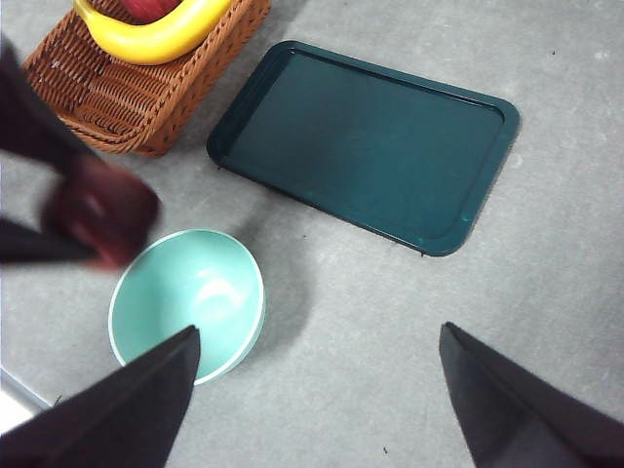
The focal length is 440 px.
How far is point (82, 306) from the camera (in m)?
0.403
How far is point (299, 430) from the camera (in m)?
0.328
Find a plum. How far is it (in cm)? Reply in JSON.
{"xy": [100, 211], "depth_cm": 21.6}
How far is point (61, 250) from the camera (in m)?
0.209
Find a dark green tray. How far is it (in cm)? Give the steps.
Location: (365, 142)
Edges: (244, 84), (491, 189)
Apparent size = √((491 − 244)² + (189 − 84)²) = 268 px
Real size ≈ 27.1 cm
Distance from the camera = focal length × real size / apparent size = 440 × 27.1 / 268 = 44.5 cm
